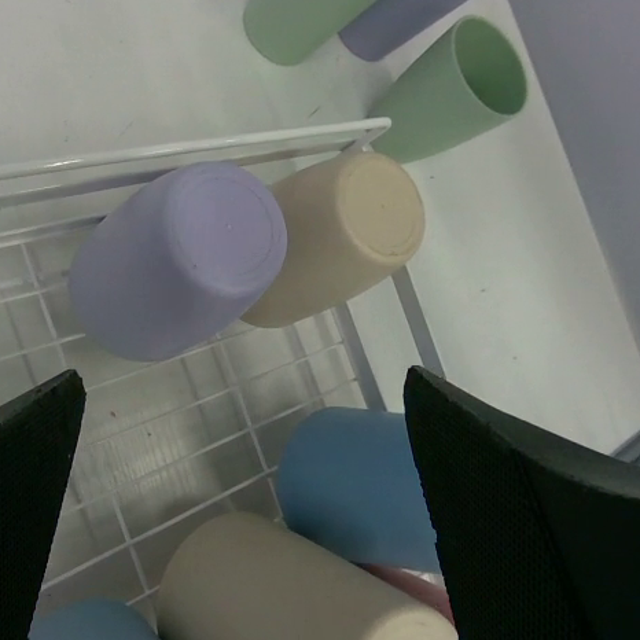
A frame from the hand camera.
Q1. dist the beige cup near (348, 242) to the purple cup near (183, 261)?
A1. The real-world distance between the beige cup near (348, 242) and the purple cup near (183, 261) is approximately 75mm.

Q2. Would the purple cup near (183, 261) go between two walls 100mm apart?
A2. yes

